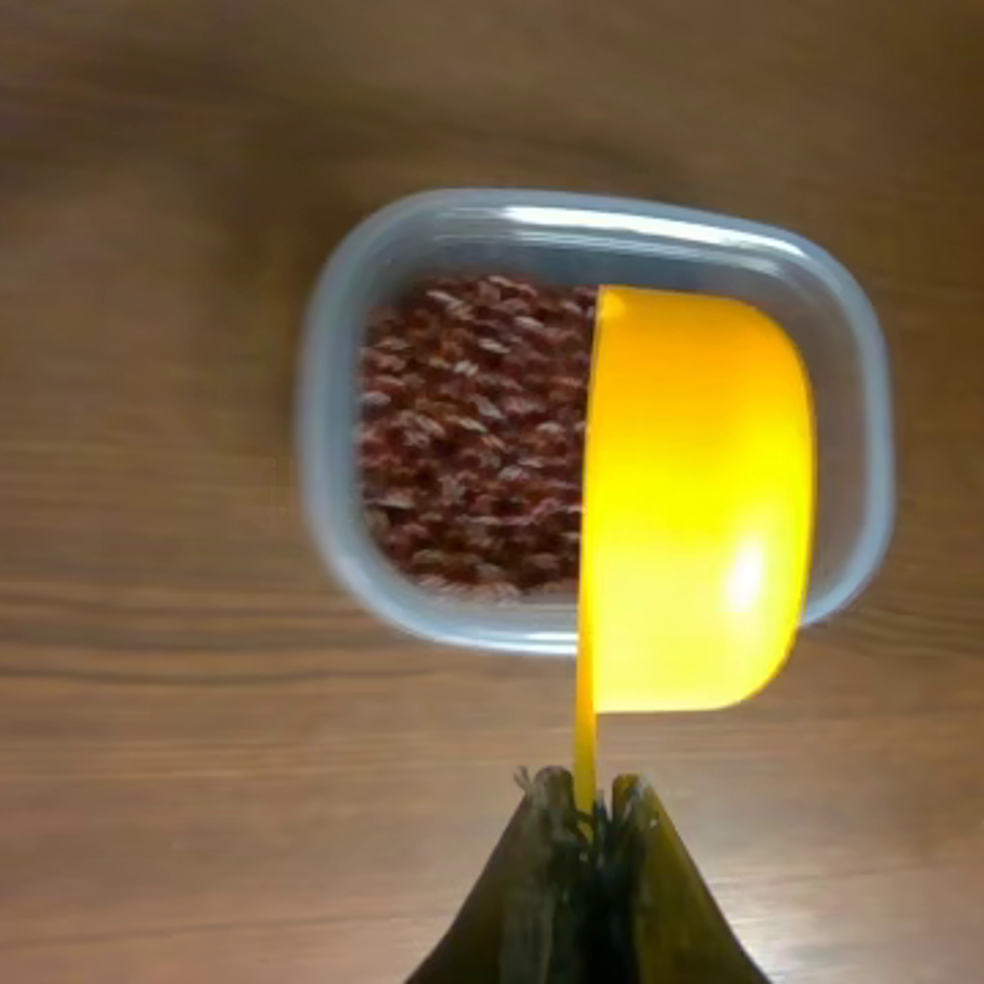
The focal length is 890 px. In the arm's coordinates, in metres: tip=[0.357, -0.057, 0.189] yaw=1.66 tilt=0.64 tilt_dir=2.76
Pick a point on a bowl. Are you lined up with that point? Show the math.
Bowl: at (550, 236)
Spot straight below the gripper: (400, 676)
Error right in the image ≈ 0.028 m
Error up in the image ≈ 0.121 m
Image right, in the arm's axes = (cos(yaw), sin(yaw)) = (cos(1.66), sin(1.66)) = (-0.089, 0.996)
Image up, in the arm's axes = (-sin(yaw), cos(yaw)) = (-0.996, -0.089)
Move = error right * image right + error up * image up = 0.028 * (-0.089, 0.996) + 0.121 * (-0.996, -0.089) = (-0.123, 0.017) m
Target = tip + move = (0.357, -0.057) + (-0.123, 0.017) = (0.234, -0.040) m
Distance to move = sqrt((-0.123)^2 + 0.017^2) = 0.124 m
Lined up (within 0.02 m)? 0.124 >= 0.02, so no
